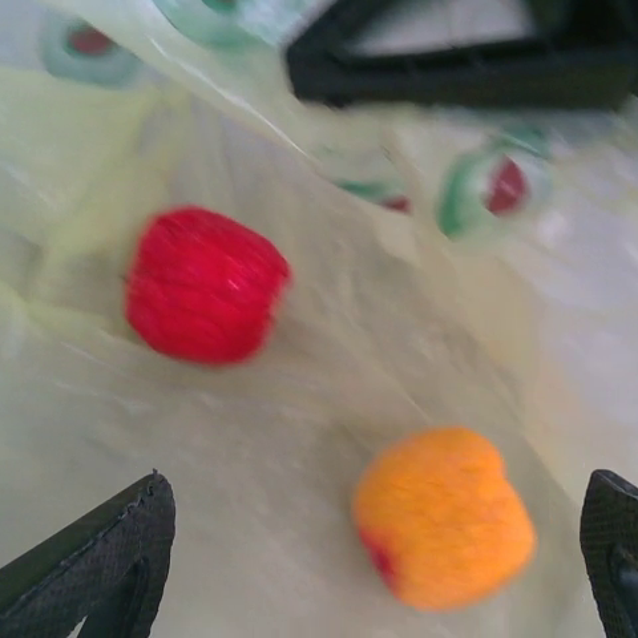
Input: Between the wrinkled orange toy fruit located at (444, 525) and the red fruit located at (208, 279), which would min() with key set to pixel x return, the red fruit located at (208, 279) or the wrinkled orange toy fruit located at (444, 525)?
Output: the red fruit
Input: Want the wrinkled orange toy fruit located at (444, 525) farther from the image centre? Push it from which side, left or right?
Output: left
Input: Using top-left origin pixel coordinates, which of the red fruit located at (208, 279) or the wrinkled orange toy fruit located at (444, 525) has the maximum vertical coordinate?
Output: the wrinkled orange toy fruit
